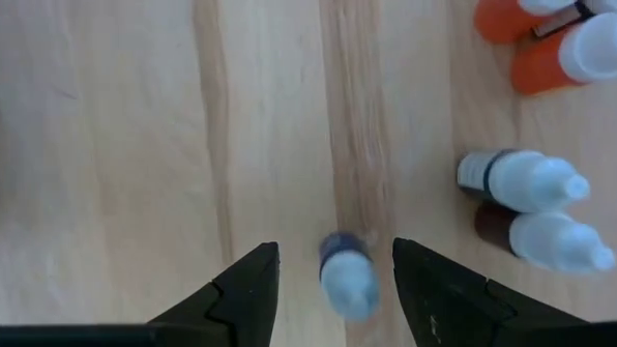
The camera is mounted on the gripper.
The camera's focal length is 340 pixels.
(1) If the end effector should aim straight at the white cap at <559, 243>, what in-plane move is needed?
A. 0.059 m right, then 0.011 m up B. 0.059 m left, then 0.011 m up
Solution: A. 0.059 m right, then 0.011 m up
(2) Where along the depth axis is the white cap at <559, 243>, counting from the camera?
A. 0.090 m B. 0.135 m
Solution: A. 0.090 m
